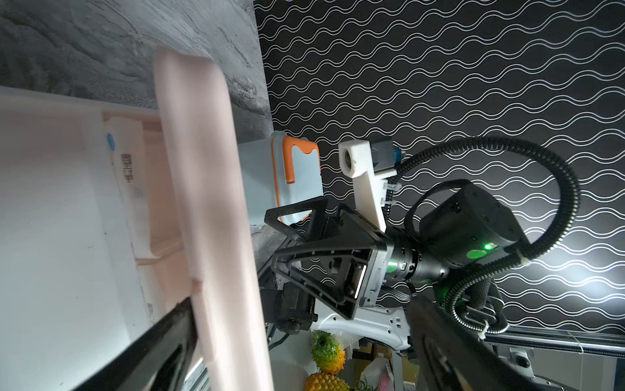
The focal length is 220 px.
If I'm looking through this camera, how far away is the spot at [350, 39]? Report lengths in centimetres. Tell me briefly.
The spot at [350, 39] lies at roughly 61.4 centimetres from the camera.
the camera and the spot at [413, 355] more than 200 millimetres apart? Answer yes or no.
yes
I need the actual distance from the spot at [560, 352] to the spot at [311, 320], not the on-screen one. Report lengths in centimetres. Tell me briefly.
The distance from the spot at [560, 352] to the spot at [311, 320] is 69.1 centimetres.
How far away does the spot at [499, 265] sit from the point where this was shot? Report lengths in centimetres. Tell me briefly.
The depth of the spot at [499, 265] is 19.7 centimetres.
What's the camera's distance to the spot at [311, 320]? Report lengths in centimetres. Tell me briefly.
The depth of the spot at [311, 320] is 43.5 centimetres.
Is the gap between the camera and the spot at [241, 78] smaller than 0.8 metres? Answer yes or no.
yes
